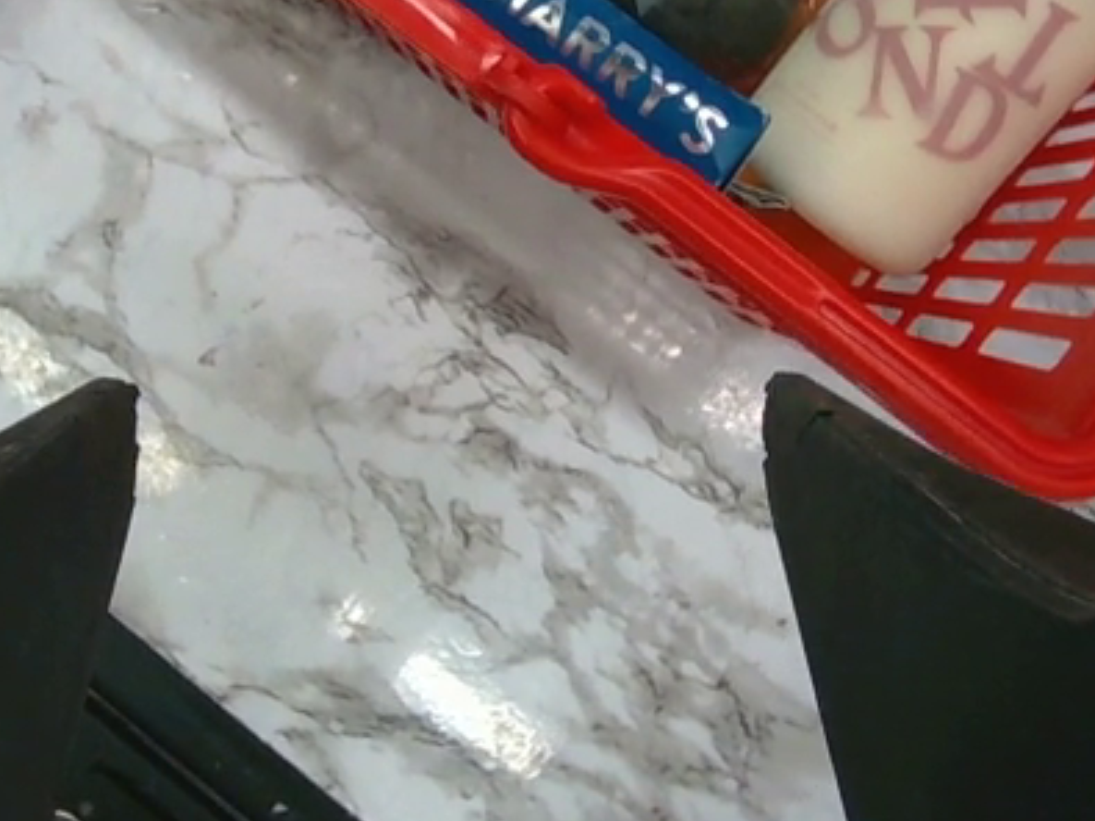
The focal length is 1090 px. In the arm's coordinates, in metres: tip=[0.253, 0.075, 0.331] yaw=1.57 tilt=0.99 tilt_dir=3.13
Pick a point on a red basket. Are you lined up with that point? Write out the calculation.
Red basket: at (1052, 350)
Going straight down, the gripper lands at: (467, 396)
Gap right in the image ≈ 0.146 m
Gap up in the image ≈ 0.009 m
Image right, in the arm's axes = (cos(yaw), sin(yaw)) = (cos(1.57), sin(1.57)) = (0.001, 1.000)
Image up, in the arm's axes = (-sin(yaw), cos(yaw)) = (-1.000, 0.001)
Move = gap right × image right + gap up × image up = 0.146 × (0.001, 1.000) + 0.009 × (-1.000, 0.001) = (-0.009, 0.146) m
New position = tip + move = (0.253, 0.075) + (-0.009, 0.146) = (0.244, 0.221) m
Length of the move = √((-0.009)² + 0.146²) = 0.146 m
Lined up (within 0.02 m)? 0.146 ≥ 0.02, so no
